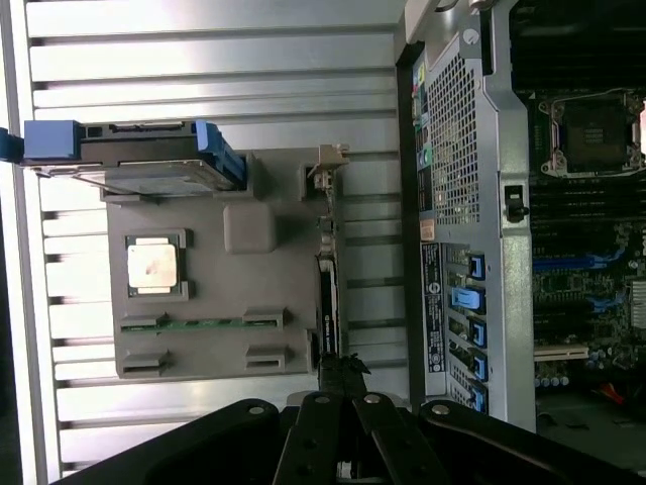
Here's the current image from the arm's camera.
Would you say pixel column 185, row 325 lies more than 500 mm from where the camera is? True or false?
false
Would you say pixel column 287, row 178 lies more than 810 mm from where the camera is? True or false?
false
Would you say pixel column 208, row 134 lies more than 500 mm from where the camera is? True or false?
false
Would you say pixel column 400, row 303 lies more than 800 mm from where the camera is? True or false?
false
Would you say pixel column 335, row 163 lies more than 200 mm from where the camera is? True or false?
true
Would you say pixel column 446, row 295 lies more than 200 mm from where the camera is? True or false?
true
